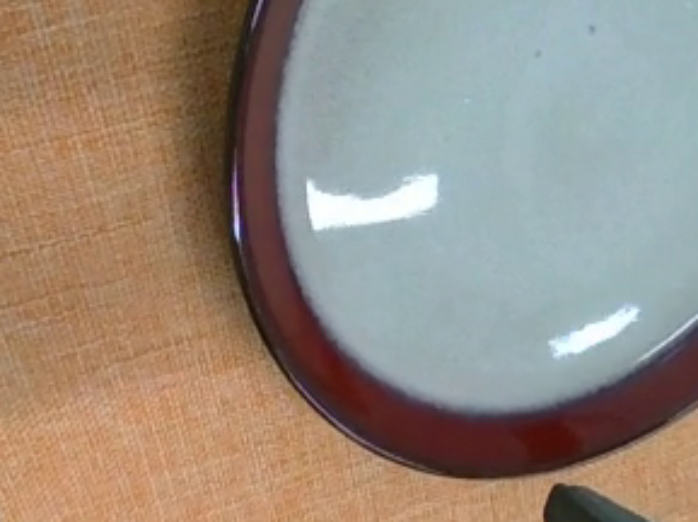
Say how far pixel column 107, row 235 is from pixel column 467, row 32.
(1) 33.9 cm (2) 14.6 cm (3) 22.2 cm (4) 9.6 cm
4
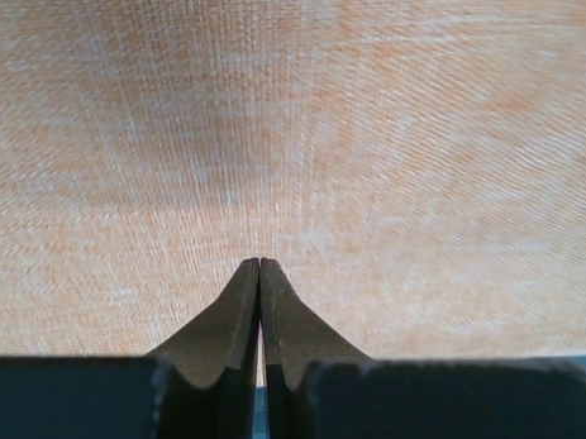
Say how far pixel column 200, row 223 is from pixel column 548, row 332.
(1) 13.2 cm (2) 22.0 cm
2
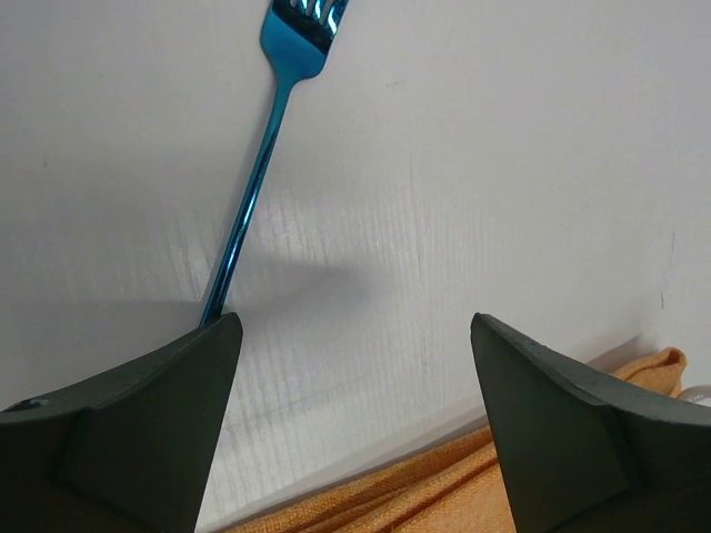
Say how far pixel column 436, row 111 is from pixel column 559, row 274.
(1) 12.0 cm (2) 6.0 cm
1
